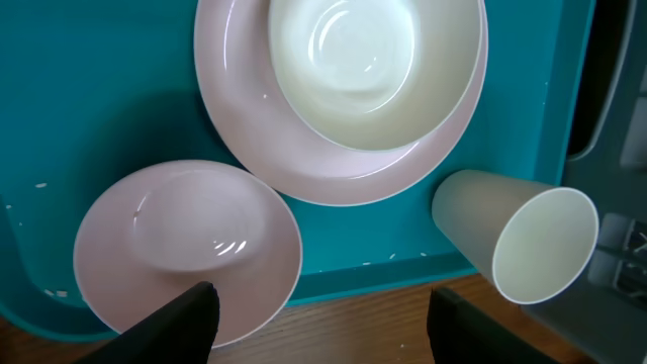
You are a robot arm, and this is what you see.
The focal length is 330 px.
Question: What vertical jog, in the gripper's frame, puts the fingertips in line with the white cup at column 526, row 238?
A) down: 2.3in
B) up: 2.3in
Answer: A)

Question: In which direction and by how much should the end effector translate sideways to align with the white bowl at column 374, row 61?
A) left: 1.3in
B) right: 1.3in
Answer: B)

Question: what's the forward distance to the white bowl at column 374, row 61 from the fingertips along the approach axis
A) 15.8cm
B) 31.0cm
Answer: A)

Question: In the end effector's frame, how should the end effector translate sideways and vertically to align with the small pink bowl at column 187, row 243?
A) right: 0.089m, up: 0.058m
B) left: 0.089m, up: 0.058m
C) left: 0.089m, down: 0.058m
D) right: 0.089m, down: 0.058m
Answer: C)

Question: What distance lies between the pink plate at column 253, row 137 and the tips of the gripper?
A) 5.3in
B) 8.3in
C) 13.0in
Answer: A)

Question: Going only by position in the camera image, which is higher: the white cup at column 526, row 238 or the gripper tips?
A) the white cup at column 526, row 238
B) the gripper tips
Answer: A)

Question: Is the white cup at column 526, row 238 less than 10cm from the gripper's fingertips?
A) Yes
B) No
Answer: B)

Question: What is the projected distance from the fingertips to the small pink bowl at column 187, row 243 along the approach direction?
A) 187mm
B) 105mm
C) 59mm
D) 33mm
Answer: B)

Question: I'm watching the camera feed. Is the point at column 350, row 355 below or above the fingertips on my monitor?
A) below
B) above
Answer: A)

